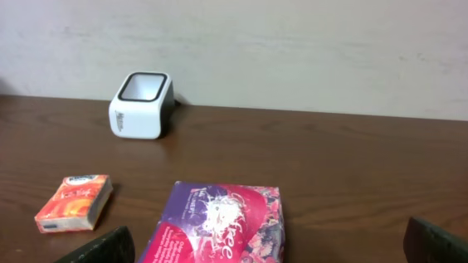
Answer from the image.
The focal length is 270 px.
> Image-frame direction for moving the orange box at <69, 214> into line with the gripper: left or right?
Right.
> Is the pink tissue pack right of the claw?
No.
> In the image, does the orange box at <69, 214> appear up or down from the pink tissue pack?
Up.
> Moving 6 cm along the pointing direction, do the gripper's fingertips undershoot the pink tissue pack?
Yes.
